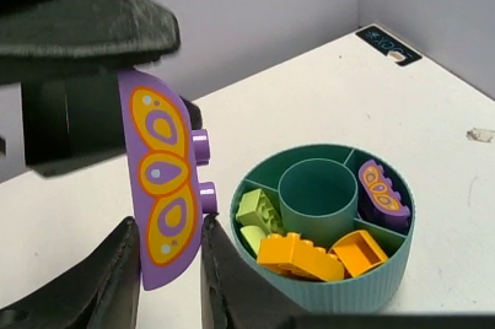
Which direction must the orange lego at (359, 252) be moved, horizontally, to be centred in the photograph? Left
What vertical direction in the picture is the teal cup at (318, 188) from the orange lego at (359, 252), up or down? Up
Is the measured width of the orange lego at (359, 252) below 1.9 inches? Yes
